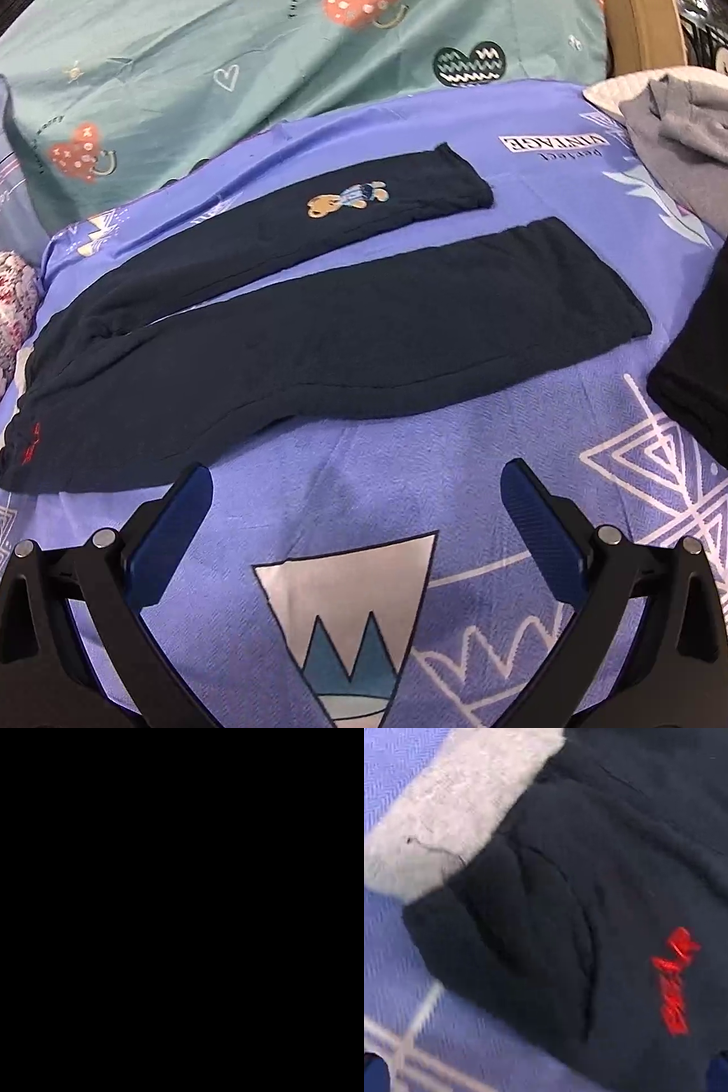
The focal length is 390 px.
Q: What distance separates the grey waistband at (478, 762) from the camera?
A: Close to 150 millimetres.
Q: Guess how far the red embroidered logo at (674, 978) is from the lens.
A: 167 millimetres.
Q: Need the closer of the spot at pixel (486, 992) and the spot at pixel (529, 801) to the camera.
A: The spot at pixel (486, 992) is nearer the lens.
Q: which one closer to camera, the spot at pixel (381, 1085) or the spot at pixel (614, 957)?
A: The spot at pixel (381, 1085) is the nearer one.
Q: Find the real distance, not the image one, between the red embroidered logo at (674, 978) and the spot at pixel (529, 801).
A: 99 millimetres
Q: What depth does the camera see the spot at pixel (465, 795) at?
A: That's 139 millimetres.
